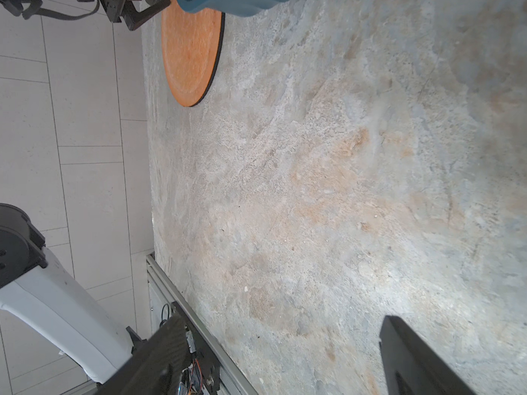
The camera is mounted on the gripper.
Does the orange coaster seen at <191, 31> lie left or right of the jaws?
Left.

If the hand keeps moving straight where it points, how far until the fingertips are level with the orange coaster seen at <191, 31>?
Roughly 0.359 m.

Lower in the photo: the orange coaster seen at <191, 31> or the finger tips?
The finger tips.

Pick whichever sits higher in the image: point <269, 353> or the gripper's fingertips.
The gripper's fingertips.

